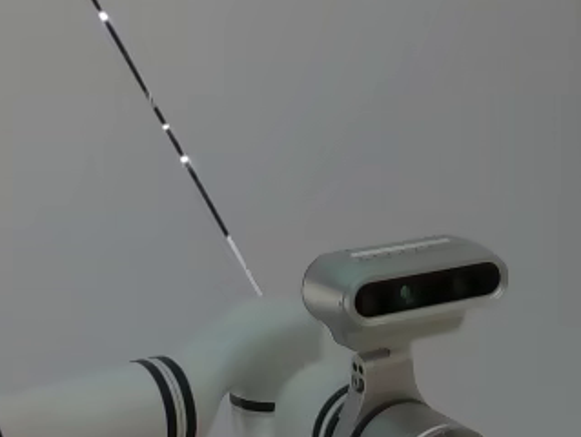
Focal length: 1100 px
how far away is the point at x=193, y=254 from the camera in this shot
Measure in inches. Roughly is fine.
Looks like 36 in.
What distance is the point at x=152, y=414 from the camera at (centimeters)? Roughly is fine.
56 cm from the camera.
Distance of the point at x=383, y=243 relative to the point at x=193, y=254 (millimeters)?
I'd say 158 mm.
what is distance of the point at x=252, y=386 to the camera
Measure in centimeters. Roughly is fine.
About 61 cm.
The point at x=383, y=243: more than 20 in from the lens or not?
Yes
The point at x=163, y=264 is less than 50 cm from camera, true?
No
